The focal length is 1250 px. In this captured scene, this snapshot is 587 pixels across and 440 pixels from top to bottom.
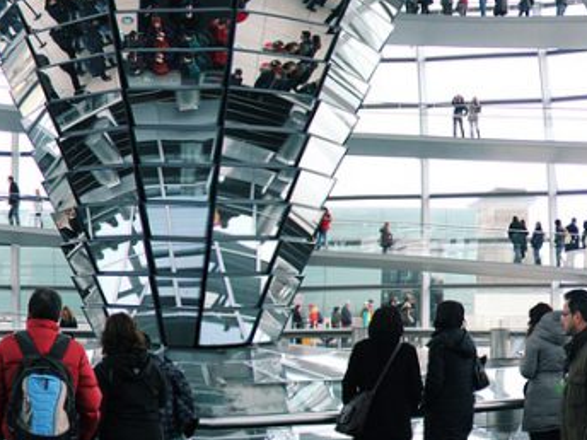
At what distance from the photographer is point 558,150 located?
102 feet

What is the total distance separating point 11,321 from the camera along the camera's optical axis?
2600cm

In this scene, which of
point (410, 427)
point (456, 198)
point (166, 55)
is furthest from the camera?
point (456, 198)

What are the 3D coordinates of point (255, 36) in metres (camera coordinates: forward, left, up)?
(12.17, 0.38, 1.80)

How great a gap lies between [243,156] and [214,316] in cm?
180

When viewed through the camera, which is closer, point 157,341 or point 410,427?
point 410,427

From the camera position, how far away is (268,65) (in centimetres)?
1240

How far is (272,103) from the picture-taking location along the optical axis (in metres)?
12.6

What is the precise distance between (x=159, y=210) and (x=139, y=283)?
901mm

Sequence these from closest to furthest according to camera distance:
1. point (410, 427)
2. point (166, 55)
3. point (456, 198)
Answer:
point (410, 427)
point (166, 55)
point (456, 198)

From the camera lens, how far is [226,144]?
12452mm

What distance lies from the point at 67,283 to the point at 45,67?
2318 centimetres

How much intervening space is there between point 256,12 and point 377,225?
1737cm

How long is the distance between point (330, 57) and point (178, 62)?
1.68 metres

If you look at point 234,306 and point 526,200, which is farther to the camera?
point 526,200

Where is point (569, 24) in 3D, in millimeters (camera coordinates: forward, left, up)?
(29666, -6490, 4611)

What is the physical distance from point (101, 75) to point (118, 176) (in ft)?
3.53

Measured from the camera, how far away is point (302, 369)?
1196cm

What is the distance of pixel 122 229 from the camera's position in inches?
508

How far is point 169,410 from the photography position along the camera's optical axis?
6.80 meters

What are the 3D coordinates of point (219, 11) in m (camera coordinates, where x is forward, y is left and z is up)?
(11.88, 0.71, 2.00)

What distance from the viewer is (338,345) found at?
26348 mm

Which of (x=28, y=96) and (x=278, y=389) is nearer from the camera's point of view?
(x=278, y=389)
